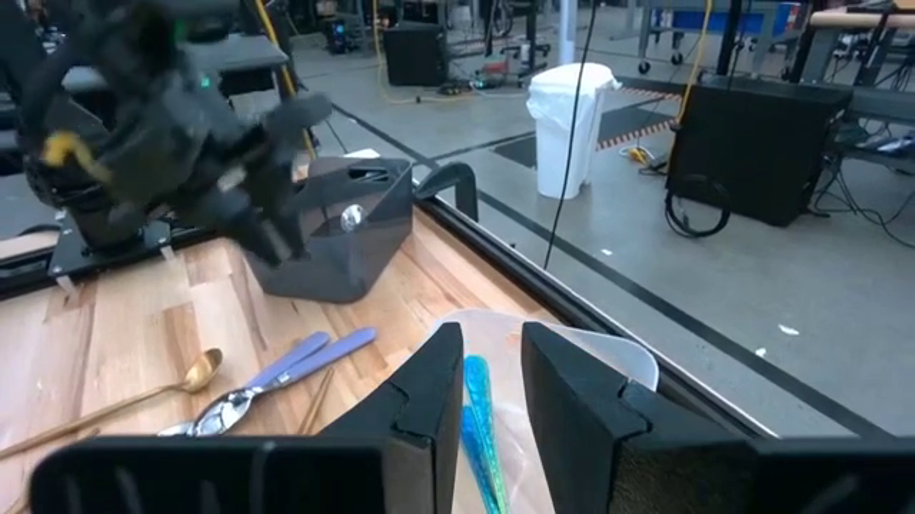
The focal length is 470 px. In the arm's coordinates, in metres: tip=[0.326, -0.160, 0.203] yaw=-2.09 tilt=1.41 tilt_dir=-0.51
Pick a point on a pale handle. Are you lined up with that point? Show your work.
Pale handle: pixel (90, 419)
Where the gripper would land if lowered straight down: below the picture
Offset right in the picture ≈ -0.313 m
Offset up in the picture ≈ 0.164 m
Picture right, in the arm's axes = (cos(yaw), sin(yaw)) = (cos(-2.09), sin(-2.09)) = (-0.496, -0.868)
Picture up, in the arm's axes = (-sin(yaw), cos(yaw)) = (0.868, -0.496)
Move = offset right × picture right + offset up × picture up = -0.313 × (-0.496, -0.868) + 0.164 × (0.868, -0.496) = (0.298, 0.190) m
New position = tip + move = (0.326, -0.160) + (0.298, 0.190) = (0.624, 0.030) m
Length of the move = √(0.298² + 0.190²) = 0.353 m
Lined up (within 0.02 m)? 0.353 ≥ 0.02, so no
